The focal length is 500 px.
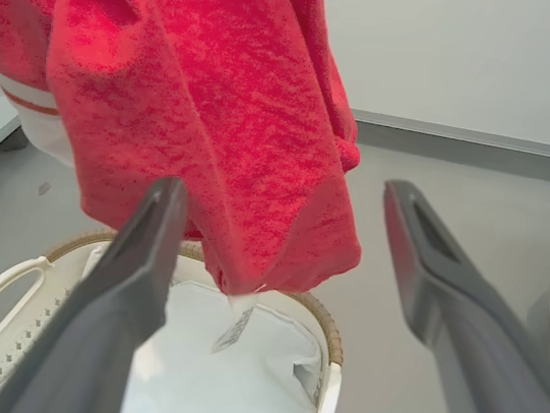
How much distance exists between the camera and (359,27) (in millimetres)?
647

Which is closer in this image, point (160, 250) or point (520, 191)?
point (160, 250)

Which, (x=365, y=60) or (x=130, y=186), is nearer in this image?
(x=130, y=186)

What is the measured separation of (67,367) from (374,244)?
0.608 m

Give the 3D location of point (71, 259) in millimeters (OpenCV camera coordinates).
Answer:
(-196, 51, 483)

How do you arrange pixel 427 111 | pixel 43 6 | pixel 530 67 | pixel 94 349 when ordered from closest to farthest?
pixel 94 349, pixel 43 6, pixel 530 67, pixel 427 111

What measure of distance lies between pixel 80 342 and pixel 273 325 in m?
0.407

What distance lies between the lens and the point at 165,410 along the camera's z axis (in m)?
0.472

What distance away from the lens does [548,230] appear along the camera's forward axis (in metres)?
0.673

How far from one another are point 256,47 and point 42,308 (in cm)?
42.4

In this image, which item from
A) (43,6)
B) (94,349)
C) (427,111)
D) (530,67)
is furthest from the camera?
(427,111)

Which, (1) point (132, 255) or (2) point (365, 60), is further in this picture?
(2) point (365, 60)

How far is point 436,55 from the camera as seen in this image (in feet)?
2.104

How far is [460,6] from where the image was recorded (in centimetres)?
58.6

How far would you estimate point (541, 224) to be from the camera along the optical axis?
0.681 meters

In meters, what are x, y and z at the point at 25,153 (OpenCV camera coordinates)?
(-0.409, -0.087, 0.801)

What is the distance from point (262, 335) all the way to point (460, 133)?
1.400 ft

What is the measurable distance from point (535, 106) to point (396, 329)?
34.5 cm

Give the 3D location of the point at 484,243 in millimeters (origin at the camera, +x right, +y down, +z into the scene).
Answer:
(273, 48, 660)

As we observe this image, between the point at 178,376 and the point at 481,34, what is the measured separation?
1.722ft

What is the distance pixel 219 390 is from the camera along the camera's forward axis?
48.3 centimetres

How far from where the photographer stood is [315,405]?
43.9 centimetres

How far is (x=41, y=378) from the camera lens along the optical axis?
6.7 centimetres
